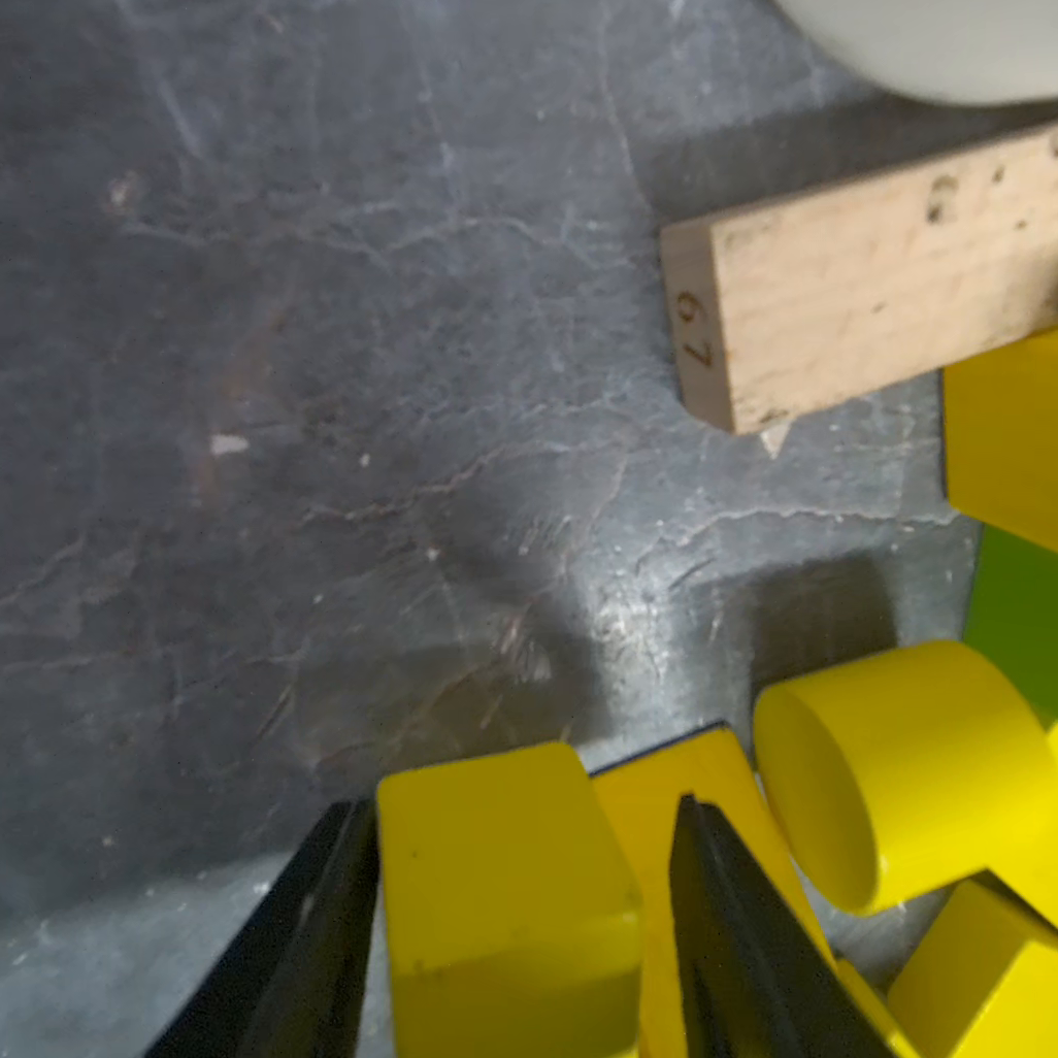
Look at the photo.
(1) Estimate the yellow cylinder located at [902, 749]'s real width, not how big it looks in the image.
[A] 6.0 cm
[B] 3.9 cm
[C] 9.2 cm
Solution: [B] 3.9 cm
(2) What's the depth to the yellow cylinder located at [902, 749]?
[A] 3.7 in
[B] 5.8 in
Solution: [A] 3.7 in
